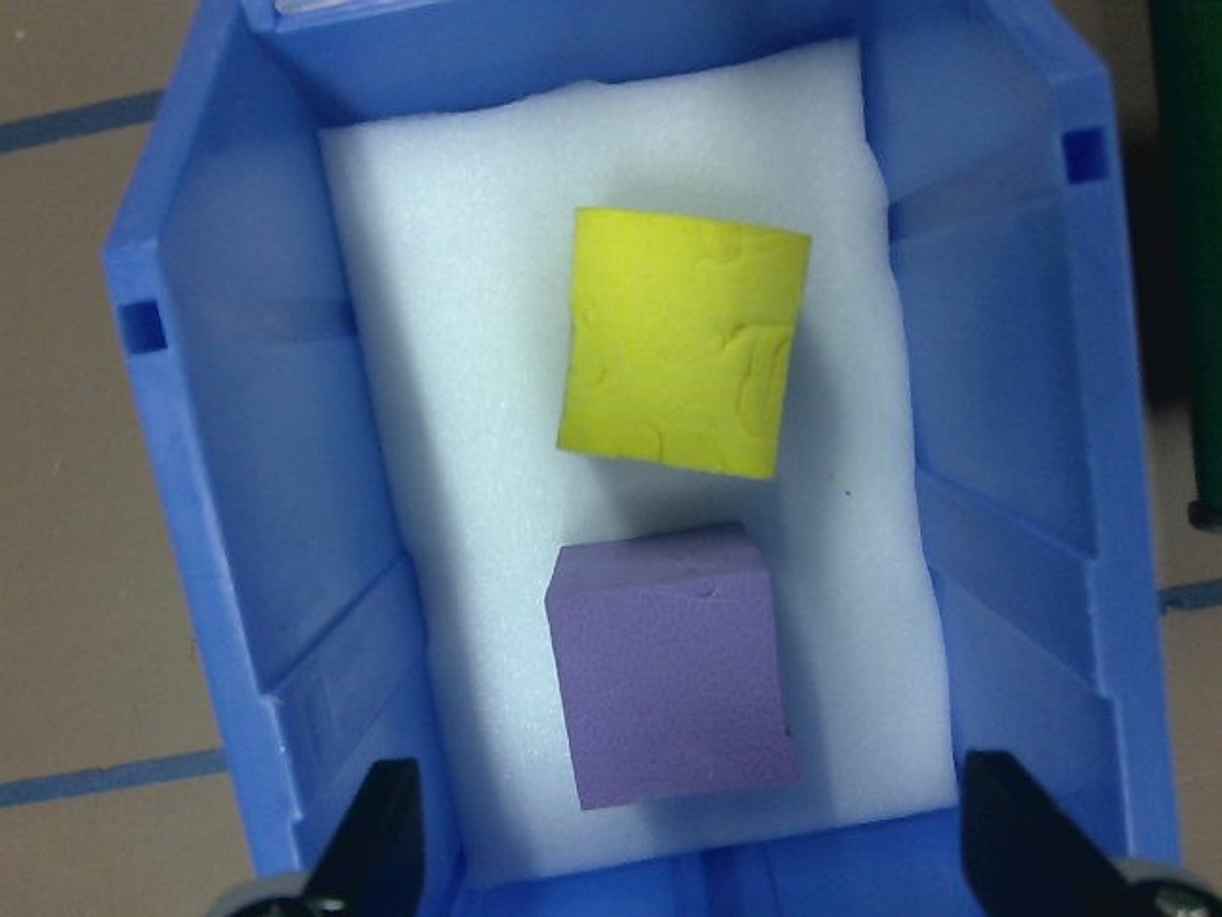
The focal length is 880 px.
1. How wide must the gripper open to fit around the yellow block at [682, 342] (metres)? Just the number.
0.056
2. Between the yellow block at [682, 342] and the purple block at [671, 665], what's the distance (metres)? Just the number.
0.085
